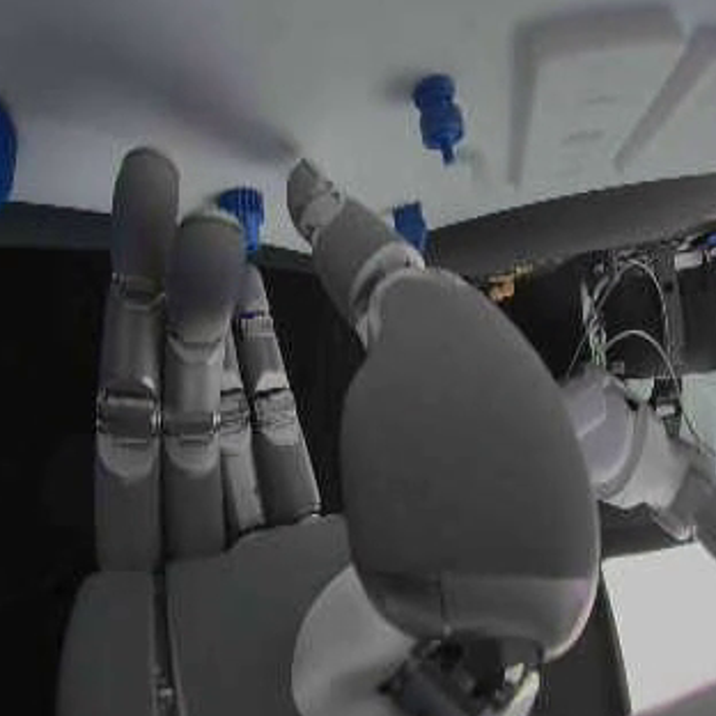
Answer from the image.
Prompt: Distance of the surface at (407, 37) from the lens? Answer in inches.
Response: about 2.5in

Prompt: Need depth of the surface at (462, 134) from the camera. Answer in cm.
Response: about 8.4cm

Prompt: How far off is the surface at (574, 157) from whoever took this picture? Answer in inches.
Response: about 4.8in

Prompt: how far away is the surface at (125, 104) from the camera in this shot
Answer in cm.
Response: about 5.8cm

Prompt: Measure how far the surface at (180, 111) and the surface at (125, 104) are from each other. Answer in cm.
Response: about 1.7cm

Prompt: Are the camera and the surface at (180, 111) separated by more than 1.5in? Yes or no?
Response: yes

